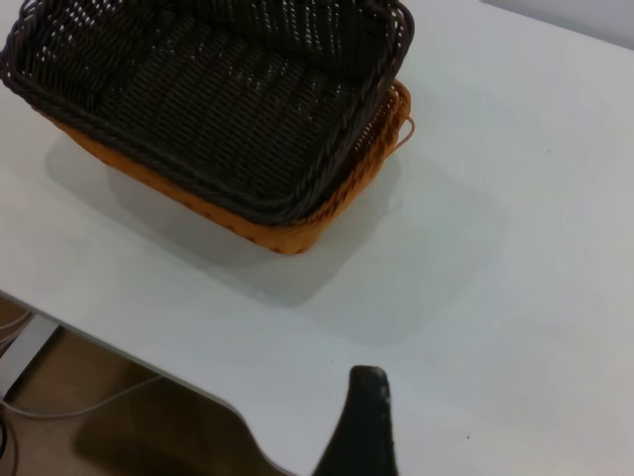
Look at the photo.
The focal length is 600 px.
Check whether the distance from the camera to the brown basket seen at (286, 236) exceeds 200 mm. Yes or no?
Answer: Yes.
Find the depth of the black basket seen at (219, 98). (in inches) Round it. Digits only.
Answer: 22
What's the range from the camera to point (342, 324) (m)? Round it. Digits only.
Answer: 0.52
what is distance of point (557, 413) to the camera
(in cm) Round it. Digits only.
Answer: 48
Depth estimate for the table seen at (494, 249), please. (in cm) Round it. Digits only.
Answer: 55
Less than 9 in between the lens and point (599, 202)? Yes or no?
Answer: No.
